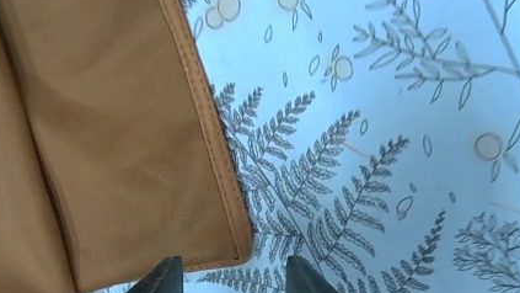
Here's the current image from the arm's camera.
what's the side-to-side gap from the fingers to the cloth @ 440,41
Answer: 6.9 centimetres right.
Suppose you drive the end effector forward by 3 centimetres. Would you still come up short of the cloth @ 440,41?
Answer: Yes.
